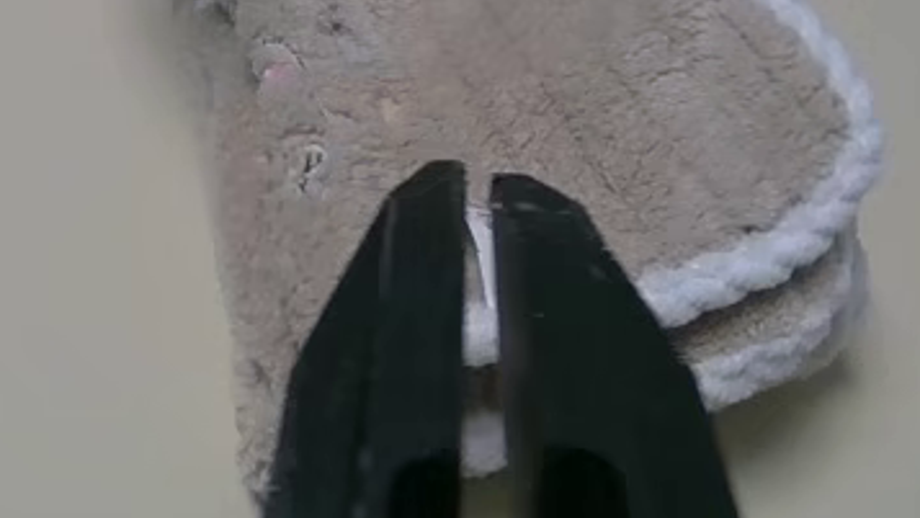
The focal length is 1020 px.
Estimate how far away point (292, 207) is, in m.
0.201
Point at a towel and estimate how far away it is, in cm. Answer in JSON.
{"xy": [524, 1], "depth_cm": 23.2}
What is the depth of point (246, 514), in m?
0.186
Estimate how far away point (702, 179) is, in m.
0.195
